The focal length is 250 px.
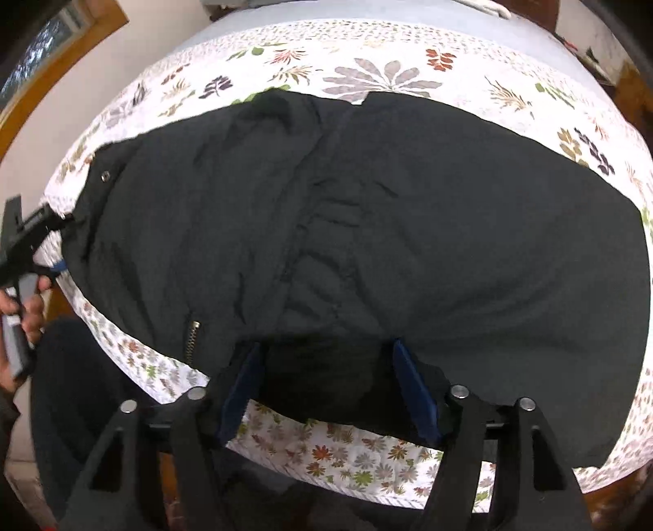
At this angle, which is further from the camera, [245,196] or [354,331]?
[245,196]

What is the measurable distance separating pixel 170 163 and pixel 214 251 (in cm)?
12.5

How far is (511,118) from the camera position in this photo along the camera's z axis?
193mm

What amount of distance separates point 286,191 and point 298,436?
174mm

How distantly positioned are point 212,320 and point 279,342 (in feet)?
0.171

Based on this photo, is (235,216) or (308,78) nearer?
(235,216)

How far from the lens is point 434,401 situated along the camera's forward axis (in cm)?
7.3

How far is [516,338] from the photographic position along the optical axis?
12.4cm

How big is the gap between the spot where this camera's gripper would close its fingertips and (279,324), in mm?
38

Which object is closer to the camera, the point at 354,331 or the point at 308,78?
the point at 354,331

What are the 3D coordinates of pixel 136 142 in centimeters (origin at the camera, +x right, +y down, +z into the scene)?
(-23.4, -16.5, 20.8)

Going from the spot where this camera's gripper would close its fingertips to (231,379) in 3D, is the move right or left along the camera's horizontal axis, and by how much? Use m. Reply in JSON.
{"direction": "left", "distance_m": 0.037}

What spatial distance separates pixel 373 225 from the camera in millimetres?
154

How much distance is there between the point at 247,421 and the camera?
0.155 meters

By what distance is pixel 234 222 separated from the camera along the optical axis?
0.175 metres

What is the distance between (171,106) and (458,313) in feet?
1.689

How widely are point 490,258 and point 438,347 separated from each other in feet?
0.212

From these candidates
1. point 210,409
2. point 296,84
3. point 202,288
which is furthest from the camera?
point 296,84

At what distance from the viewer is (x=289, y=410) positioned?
0.473ft

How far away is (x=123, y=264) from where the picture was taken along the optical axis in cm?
17.9

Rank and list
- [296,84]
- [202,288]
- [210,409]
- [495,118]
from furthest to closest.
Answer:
[296,84] → [495,118] → [202,288] → [210,409]

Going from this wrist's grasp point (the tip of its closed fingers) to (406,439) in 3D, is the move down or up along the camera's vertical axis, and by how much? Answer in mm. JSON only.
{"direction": "down", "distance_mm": 67}

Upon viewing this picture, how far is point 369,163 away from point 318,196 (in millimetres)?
45

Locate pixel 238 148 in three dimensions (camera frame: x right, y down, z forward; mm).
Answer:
(-81, -117, 198)

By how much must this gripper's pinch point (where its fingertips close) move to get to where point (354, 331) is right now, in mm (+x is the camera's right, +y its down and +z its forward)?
(15, -5, 14)

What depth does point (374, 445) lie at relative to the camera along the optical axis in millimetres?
134

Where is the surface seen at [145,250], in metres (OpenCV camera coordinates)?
(-0.161, -0.024, 0.180)
